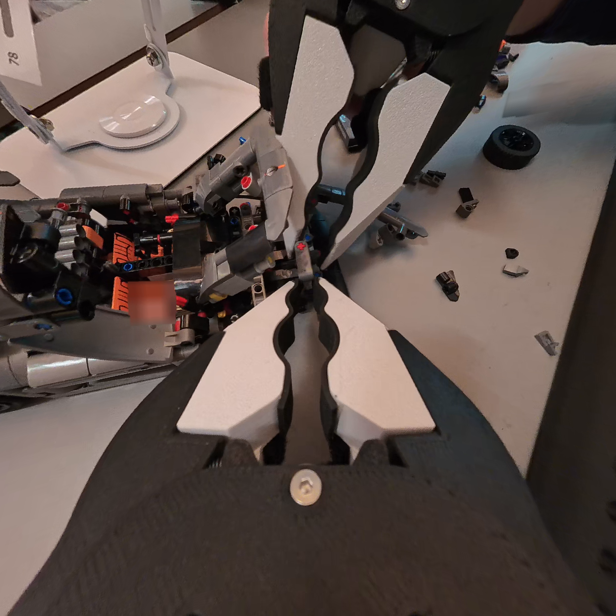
Looking through the camera, the spot at <162, 385> is about 2.9 inches away.
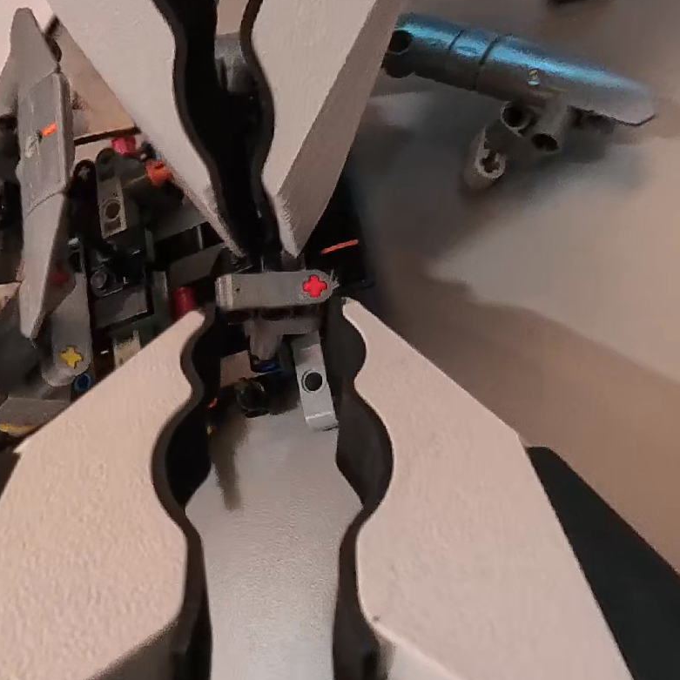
Looking through the camera, the spot at <589, 313> is about 6.5 inches away.
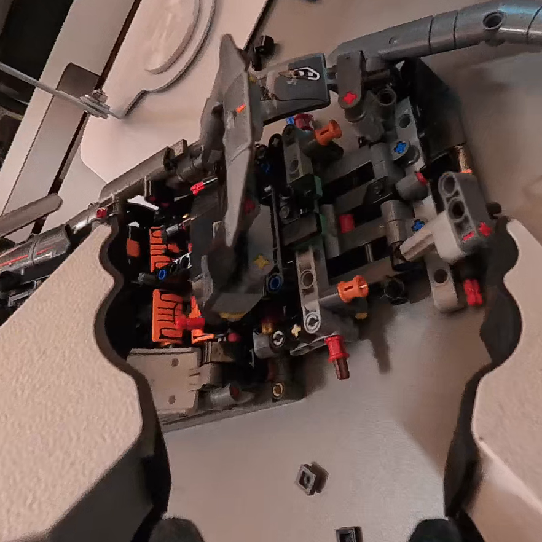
Looking through the camera, the spot at <126, 7> is about 17.0 inches away.
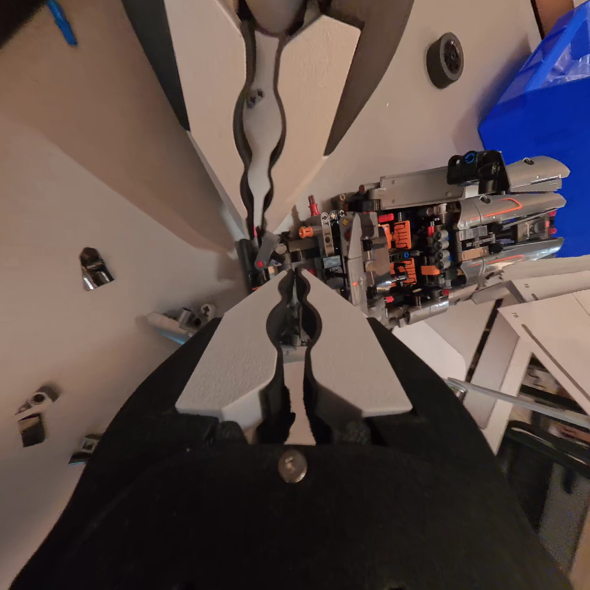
Looking through the camera, the spot at <352, 229> is about 5.9 inches away.
